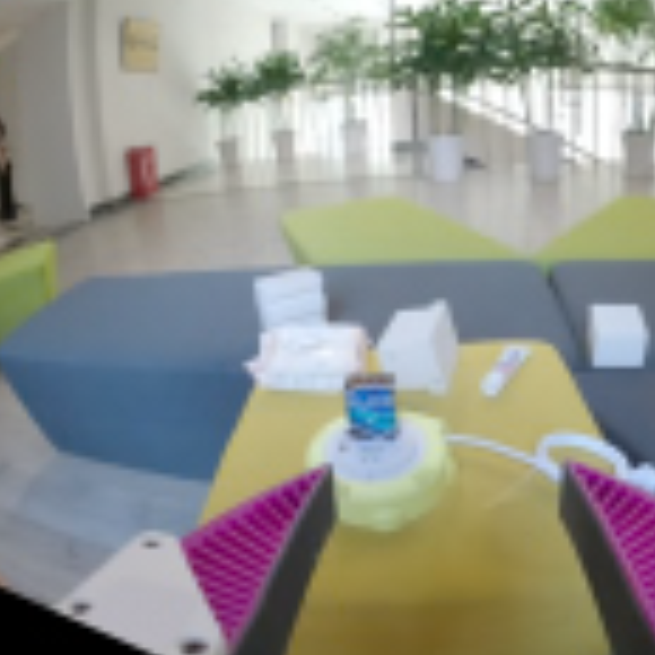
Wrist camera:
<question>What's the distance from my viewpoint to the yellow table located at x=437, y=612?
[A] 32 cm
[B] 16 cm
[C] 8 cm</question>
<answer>A</answer>
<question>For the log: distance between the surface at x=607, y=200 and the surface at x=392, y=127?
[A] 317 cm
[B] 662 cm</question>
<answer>A</answer>
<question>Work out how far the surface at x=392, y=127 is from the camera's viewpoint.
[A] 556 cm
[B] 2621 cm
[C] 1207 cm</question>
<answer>A</answer>
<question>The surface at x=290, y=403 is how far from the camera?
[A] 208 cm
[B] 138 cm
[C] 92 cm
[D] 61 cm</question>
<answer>D</answer>
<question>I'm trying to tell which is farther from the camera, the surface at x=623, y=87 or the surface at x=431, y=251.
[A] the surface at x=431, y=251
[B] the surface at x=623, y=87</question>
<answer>B</answer>
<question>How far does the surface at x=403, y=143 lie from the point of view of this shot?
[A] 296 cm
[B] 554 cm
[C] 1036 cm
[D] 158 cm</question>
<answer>B</answer>
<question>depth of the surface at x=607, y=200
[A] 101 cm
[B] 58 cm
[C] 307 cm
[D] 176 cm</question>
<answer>C</answer>
